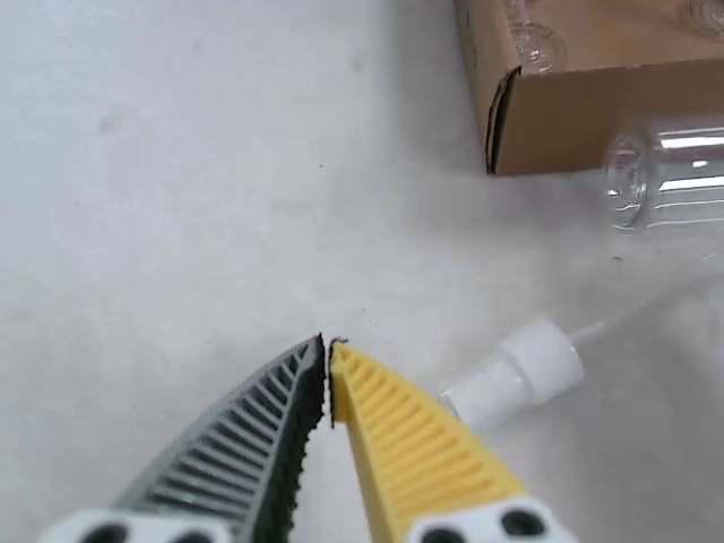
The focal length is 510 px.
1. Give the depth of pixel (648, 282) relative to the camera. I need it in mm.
182 mm, roughly.
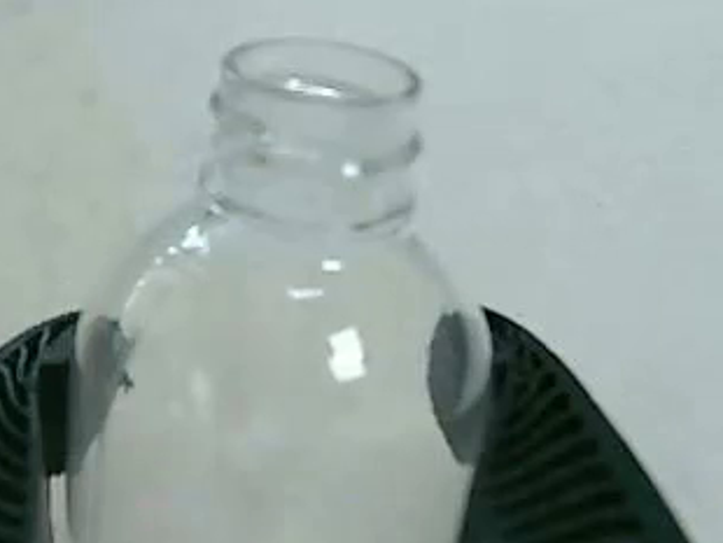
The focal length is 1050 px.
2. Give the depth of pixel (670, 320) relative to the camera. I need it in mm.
243 mm, roughly.
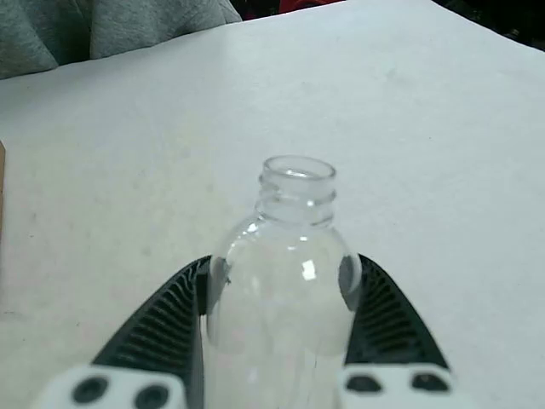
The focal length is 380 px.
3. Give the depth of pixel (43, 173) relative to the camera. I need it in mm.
294 mm, roughly.
